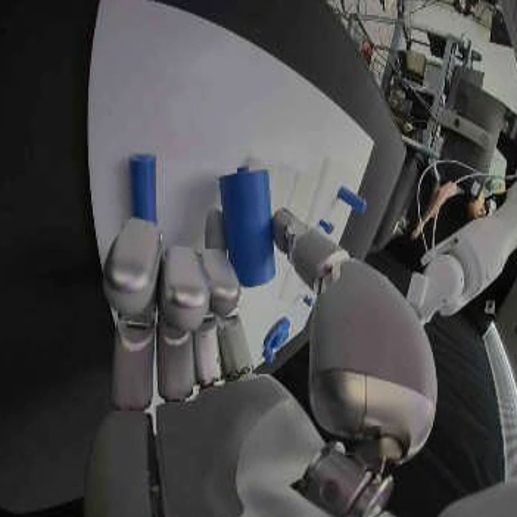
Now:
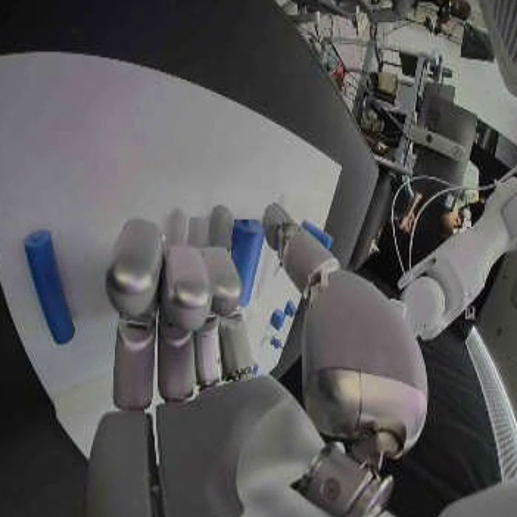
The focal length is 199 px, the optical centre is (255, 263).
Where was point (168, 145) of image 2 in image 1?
[243, 101]
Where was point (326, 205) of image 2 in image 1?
[359, 174]
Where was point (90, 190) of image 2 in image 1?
[180, 129]
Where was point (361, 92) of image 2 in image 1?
[389, 70]
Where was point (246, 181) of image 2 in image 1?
[298, 142]
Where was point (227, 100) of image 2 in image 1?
[287, 71]
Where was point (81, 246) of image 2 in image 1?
[166, 178]
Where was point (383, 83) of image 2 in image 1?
[411, 62]
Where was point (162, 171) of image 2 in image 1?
[237, 123]
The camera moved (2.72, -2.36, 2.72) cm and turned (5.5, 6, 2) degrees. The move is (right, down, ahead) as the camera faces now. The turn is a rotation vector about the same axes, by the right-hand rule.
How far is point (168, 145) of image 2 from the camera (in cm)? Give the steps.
Match in image 1: (243, 101)
Lens distortion: too large to triangulate
Depth ≈ 10.5 cm
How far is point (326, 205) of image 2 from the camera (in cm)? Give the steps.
Match in image 1: (359, 174)
Lens distortion: too large to triangulate
Depth ≈ 31.9 cm
